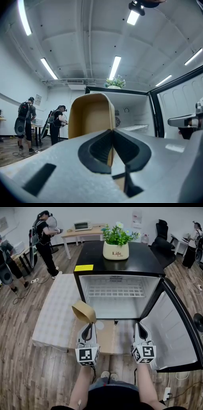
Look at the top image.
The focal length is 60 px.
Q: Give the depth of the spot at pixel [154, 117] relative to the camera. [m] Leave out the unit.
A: 0.27
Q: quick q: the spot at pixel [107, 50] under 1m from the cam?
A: no
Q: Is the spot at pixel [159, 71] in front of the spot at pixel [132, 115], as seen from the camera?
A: no
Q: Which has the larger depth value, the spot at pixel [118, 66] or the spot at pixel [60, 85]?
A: spot at pixel [60, 85]
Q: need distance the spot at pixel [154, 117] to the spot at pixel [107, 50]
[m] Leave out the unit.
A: 2.74
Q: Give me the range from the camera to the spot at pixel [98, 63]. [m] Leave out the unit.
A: 2.57
